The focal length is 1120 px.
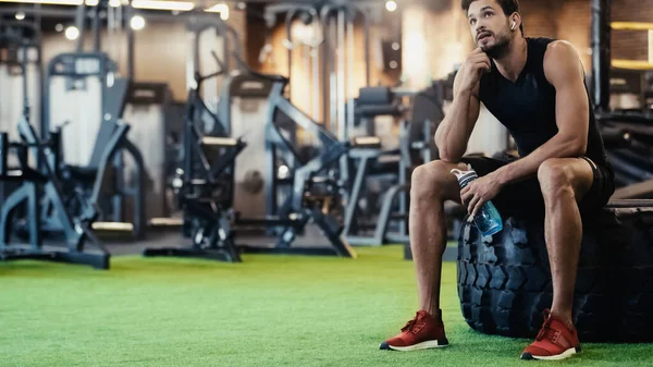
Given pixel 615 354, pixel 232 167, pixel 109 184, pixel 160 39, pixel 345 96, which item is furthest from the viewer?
pixel 160 39

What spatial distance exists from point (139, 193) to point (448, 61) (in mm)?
6123

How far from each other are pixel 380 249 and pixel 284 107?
1.19 m

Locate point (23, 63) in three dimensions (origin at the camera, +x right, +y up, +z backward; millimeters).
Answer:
(-2748, 1086, -10156)

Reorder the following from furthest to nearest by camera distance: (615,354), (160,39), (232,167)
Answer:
(160,39) > (232,167) > (615,354)

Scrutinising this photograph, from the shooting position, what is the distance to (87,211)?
6.56m

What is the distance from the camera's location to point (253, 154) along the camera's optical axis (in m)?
9.36

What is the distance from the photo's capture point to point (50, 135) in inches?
262

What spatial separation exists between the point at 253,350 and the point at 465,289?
28.1 inches

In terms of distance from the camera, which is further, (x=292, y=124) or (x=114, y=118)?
(x=292, y=124)

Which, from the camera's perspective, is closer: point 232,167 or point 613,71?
point 232,167

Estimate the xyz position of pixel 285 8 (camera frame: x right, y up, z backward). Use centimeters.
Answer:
(-44, 190, -1214)

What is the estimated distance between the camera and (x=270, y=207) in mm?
8719

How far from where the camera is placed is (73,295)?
473cm

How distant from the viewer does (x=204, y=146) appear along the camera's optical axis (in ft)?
23.2

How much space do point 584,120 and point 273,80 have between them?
4.67m

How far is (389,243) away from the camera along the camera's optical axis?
818 centimetres

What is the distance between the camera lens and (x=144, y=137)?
32.7 feet

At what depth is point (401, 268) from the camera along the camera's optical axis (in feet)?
19.9

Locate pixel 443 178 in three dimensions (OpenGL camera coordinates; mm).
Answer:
(317, 15, -3031)

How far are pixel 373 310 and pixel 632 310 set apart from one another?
1.19m

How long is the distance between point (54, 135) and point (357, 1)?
6.08 meters

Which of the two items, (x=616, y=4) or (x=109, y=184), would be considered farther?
(x=616, y=4)
